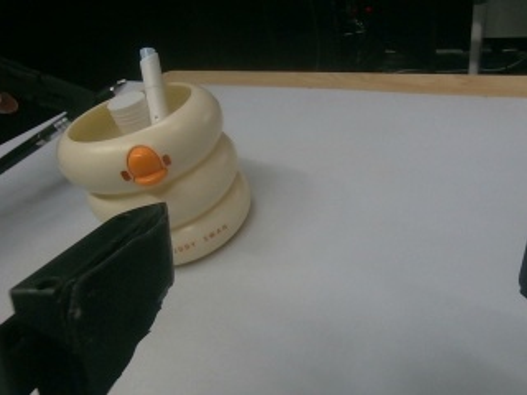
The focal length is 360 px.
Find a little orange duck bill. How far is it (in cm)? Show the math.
Location: (145, 165)
Edges: (146, 147), (146, 183)
Size in the image = 183 - 147 = 36 px
True size ~ 1.9 cm
Depth = focal length * true size / size in the image = 360 * 1.9 / 36 = 19.0 cm
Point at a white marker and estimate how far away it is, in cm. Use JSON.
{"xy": [153, 81], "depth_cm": 21.8}
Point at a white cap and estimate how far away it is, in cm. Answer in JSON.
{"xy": [129, 106], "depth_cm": 23.2}
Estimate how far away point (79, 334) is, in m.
0.06
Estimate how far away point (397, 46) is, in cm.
190.0
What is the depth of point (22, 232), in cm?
32.0
